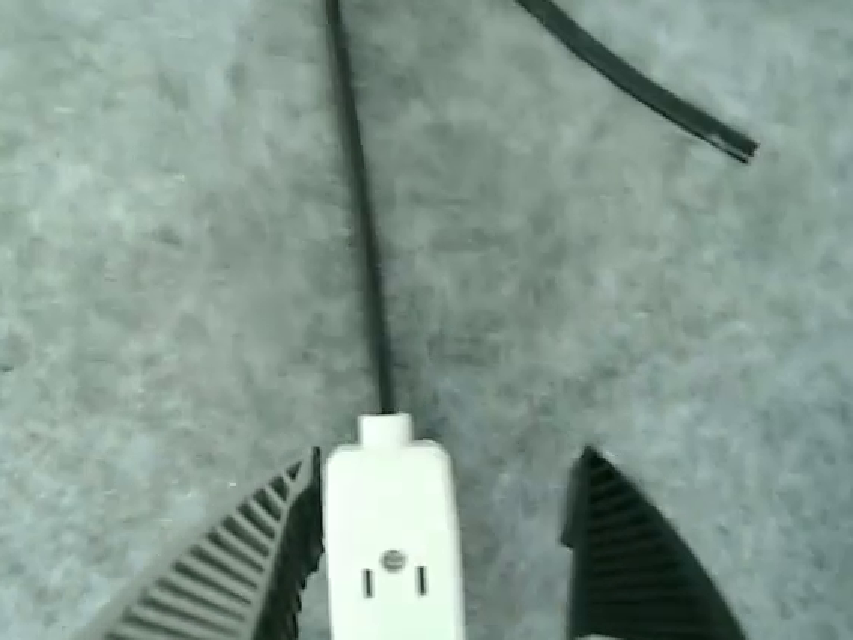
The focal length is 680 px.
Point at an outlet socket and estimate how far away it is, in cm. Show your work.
Location: (394, 572)
Edge pixels: (324, 546), (459, 536)
Size in the image = sqrt((459 - 324)^2 + (546 - 536)^2) = 135 px
Physical size ≈ 2.4 cm
Distance from the camera = focal length * physical size / size in the image = 680 * 2.4 / 135 = 12.1 cm
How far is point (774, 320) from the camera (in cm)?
14.9
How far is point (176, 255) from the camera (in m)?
0.14
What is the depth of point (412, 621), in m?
0.12
